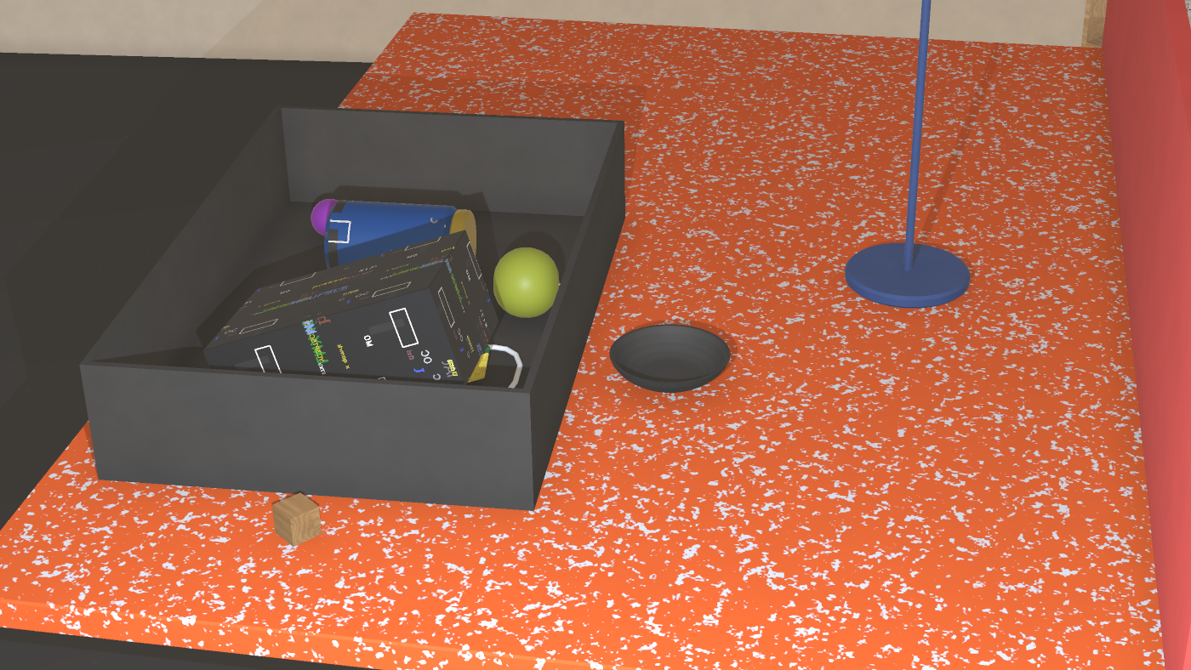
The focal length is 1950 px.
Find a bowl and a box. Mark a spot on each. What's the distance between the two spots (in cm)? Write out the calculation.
Bowl: pixel (669, 357), depth ~ 193.8 cm
Box: pixel (368, 319), depth ~ 170.3 cm
Difference in the image plane ~ 27.4 cm
Depth difference = 193.8 - 170.3 = 23.5 cm
Straight-line distance = sqrt(difference in the image plane**2 + depth difference**2) = sqrt(27.4**2 + 23.5**2) = 36.1 cm
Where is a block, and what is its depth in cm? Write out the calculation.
Pixel: (296, 519)
Edge pixels: (275, 529), (318, 510)
Apparent span = sqrt((318 - 275)**2 + (529 - 510)**2) = 47 px
Physical span ~ 4.2 cm
Depth = focal length * physical span / apparent span = 1950 * 4.2 / 47 = 174.3 cm
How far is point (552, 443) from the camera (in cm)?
179.4
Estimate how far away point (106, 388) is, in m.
1.716
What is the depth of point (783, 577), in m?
1.620
